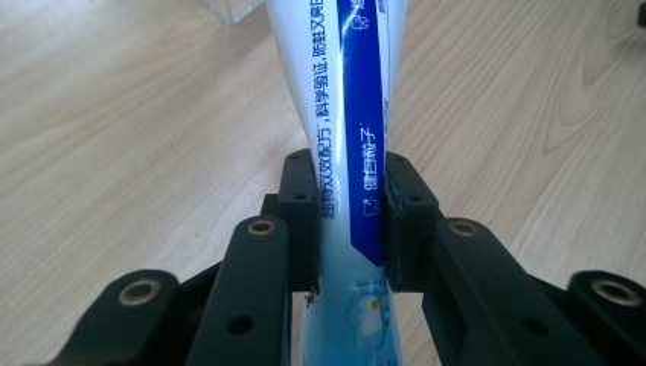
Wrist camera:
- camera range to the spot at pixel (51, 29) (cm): 20
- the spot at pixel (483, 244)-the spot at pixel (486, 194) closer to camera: spot at pixel (483, 244)
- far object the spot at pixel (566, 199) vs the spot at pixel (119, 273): spot at pixel (566, 199)
